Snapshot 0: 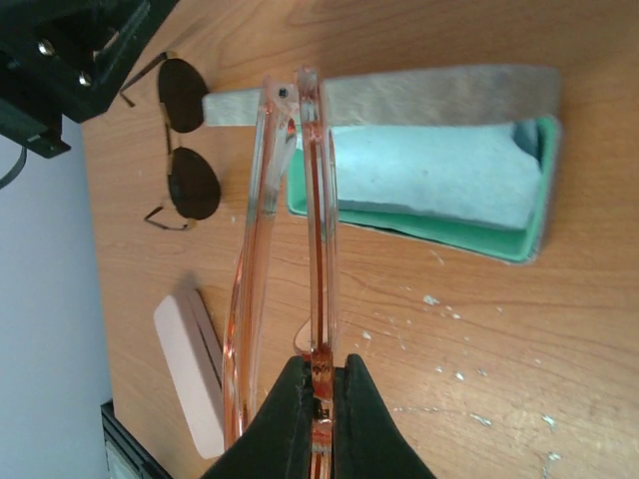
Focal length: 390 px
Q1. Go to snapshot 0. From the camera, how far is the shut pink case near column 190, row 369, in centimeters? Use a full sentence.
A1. The camera is separated from the shut pink case near column 190, row 369 by 38.1 cm.

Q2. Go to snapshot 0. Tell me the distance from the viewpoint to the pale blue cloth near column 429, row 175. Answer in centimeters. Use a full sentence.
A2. The camera is separated from the pale blue cloth near column 429, row 175 by 20.5 cm.

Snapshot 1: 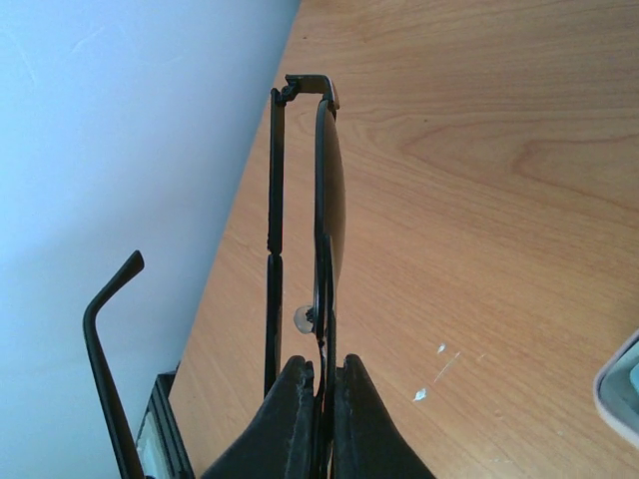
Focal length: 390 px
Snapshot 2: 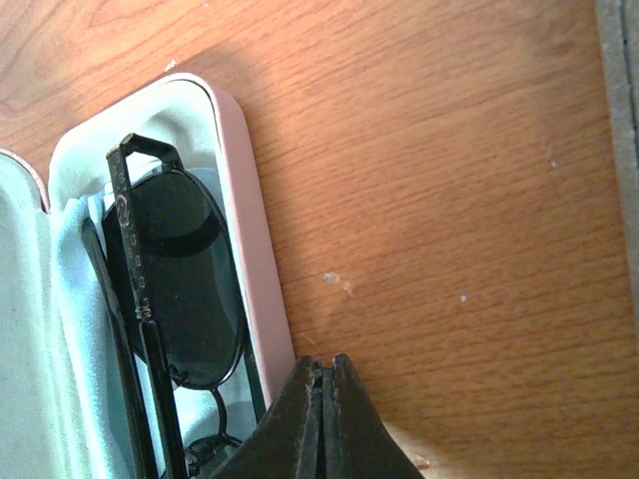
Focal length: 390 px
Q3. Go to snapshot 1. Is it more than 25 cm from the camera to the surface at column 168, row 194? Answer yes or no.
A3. Yes

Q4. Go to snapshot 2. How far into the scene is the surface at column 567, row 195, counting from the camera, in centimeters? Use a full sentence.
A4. The surface at column 567, row 195 appears at a camera distance of 7.6 cm.

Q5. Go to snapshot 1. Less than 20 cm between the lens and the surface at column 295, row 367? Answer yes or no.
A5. Yes

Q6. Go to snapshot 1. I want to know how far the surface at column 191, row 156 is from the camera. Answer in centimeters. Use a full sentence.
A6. The depth at the surface at column 191, row 156 is 62.9 cm.

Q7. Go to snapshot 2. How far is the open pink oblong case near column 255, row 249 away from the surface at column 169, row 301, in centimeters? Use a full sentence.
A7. distance from the open pink oblong case near column 255, row 249 to the surface at column 169, row 301 is roughly 3.0 cm

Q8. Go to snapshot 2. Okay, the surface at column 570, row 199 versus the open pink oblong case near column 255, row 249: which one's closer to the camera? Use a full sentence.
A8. Comparing the surface at column 570, row 199 with the open pink oblong case near column 255, row 249, the nearer to the camera is the surface at column 570, row 199.

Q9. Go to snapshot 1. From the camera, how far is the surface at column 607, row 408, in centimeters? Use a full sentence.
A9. The surface at column 607, row 408 has a depth from the camera of 16.2 cm.

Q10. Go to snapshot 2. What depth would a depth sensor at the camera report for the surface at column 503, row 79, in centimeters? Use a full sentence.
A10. The distance from the camera to the surface at column 503, row 79 is 8.1 cm.

